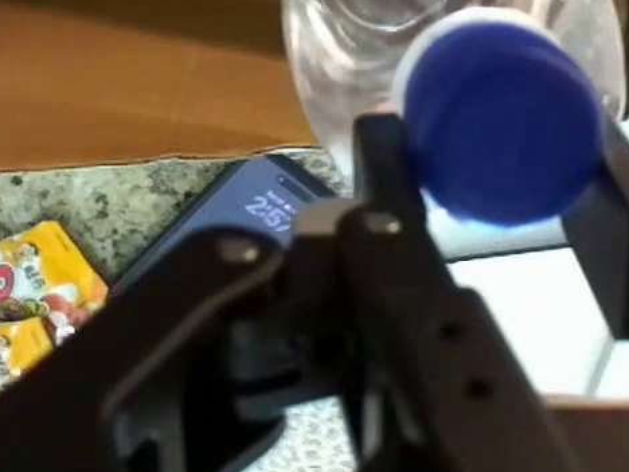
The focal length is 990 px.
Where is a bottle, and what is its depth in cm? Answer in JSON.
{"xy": [450, 26], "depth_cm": 16.7}
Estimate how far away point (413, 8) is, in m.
0.185
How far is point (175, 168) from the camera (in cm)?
55.0
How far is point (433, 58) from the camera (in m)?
0.157
